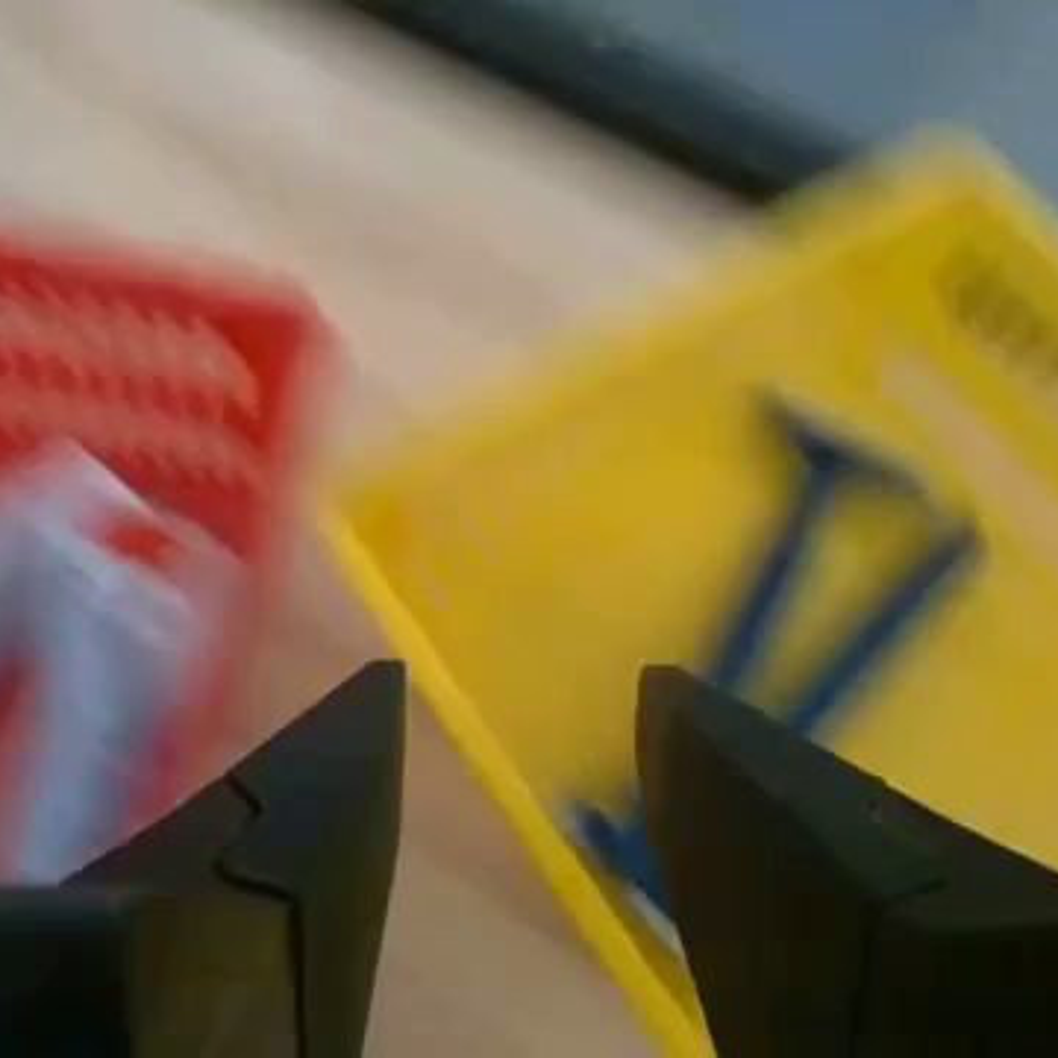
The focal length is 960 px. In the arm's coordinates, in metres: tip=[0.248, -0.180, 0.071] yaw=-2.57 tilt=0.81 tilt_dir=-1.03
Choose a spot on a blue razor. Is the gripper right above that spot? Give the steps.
Blue razor: pixel (759, 592)
Where the gripper would land: (511, 767)
Error right in the picture ≈ 0.058 m
Error up in the picture ≈ 0.048 m
Picture right, in the arm's axes = (cos(yaw), sin(yaw)) = (cos(-2.57), sin(-2.57)) = (-0.841, -0.541)
Picture up, in the arm's axes = (-sin(yaw), cos(yaw)) = (0.541, -0.841)
Move = error right * picture right + error up * picture up = 0.058 * (-0.841, -0.541) + 0.048 * (0.541, -0.841) = (-0.023, -0.072) m
Goal = tip + move = (0.248, -0.180) + (-0.023, -0.072) = (0.225, -0.252) m
Distance to move = sqrt((-0.023)^2 + (-0.072)^2) = 0.076 m
Lined up (within 0.02 m)? 0.076 >= 0.02, so no
